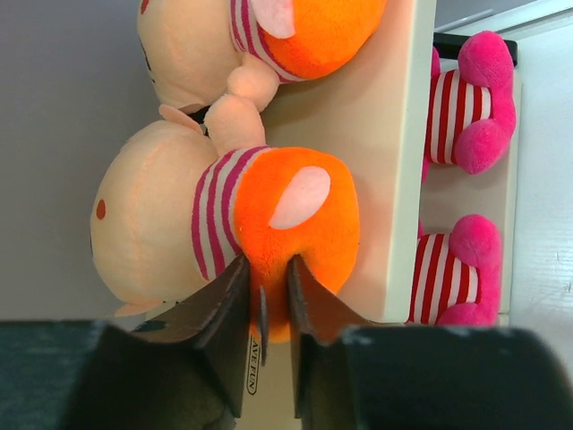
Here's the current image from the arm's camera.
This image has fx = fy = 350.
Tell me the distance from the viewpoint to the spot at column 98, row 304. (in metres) The depth is 0.300 metres.
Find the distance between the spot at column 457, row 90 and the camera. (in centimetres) Around 30.0 centimetres.
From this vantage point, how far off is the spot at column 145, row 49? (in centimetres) I'd estimate 20.9 centimetres.
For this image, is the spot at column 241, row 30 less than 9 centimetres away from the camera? no
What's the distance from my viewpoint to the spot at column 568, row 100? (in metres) Approximately 0.319 metres.
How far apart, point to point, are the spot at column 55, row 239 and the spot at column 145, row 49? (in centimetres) They're about 16.9 centimetres apart.
